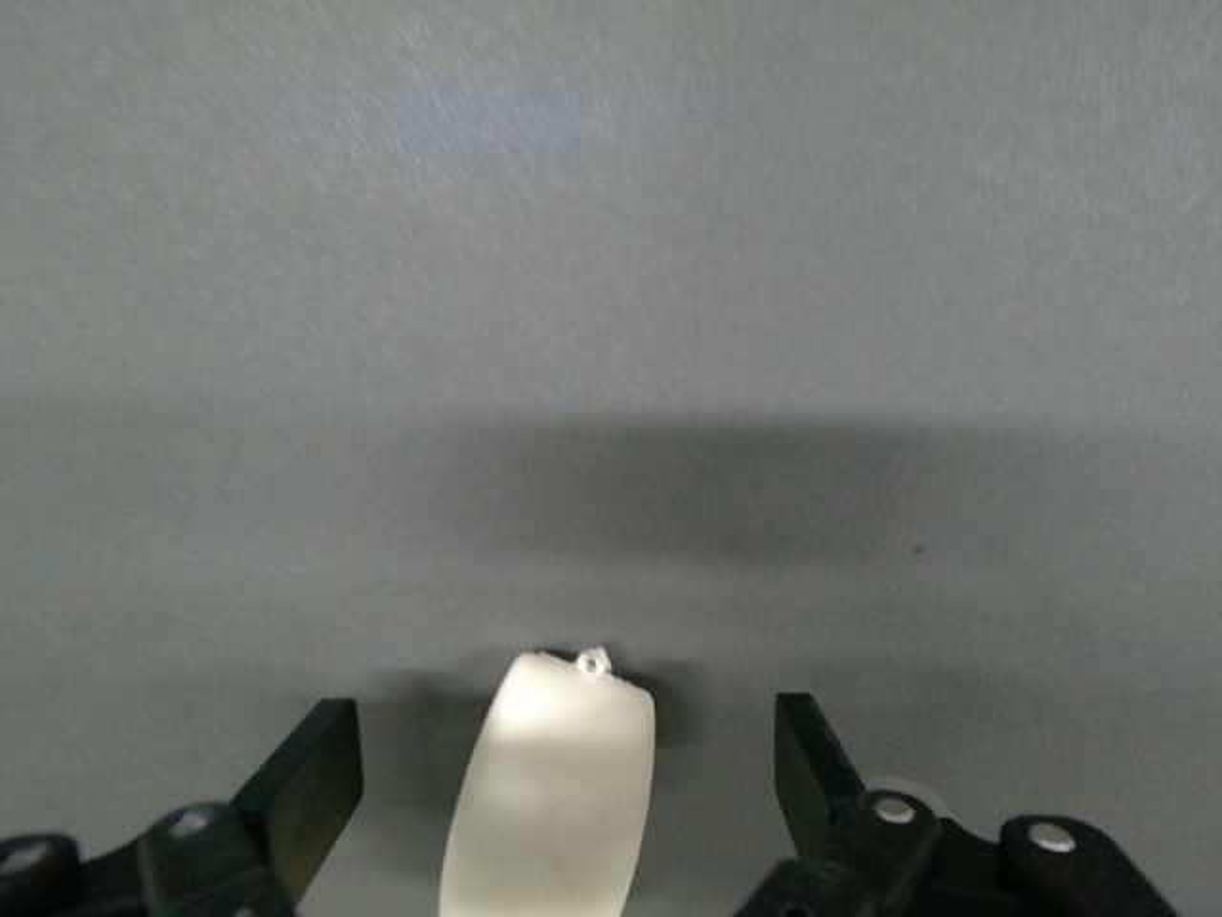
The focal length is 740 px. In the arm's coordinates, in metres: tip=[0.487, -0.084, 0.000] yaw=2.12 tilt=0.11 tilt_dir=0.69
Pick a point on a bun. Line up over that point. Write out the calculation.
Bun: pixel (550, 788)
Going straight down, the gripper lands at: (570, 746)
Error right in the picture ≈ -0.003 m
Error up in the picture ≈ 0.005 m, after correcting for the viewing angle (in raw pixels, the point is below the landing spot)
Picture right, in the arm's axes = (cos(yaw), sin(yaw)) = (cos(2.12), sin(2.12)) = (-0.522, 0.853)
Picture up, in the arm's axes = (-sin(yaw), cos(yaw)) = (-0.853, -0.522)
Move = error right × picture right + error up × picture up = -0.003 × (-0.522, 0.853) + 0.005 × (-0.853, -0.522) = (-0.003, -0.005) m
New position = tip + move = (0.487, -0.084) + (-0.003, -0.005) = (0.484, -0.089) m
Length of the move = √((-0.003)² + (-0.005)²) = 0.006 m
Lined up already (within 0.02 m)? 0.006 < 0.02, so yes
